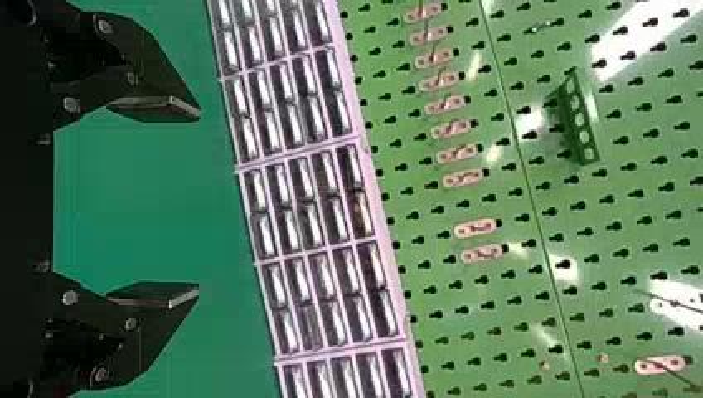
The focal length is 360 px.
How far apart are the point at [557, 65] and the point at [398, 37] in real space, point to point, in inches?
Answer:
12.2 in
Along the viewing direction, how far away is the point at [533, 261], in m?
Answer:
0.666 m
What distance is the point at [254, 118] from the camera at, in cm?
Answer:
61.7 cm
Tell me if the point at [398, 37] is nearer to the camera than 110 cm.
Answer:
yes
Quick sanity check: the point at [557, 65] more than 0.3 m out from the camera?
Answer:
yes
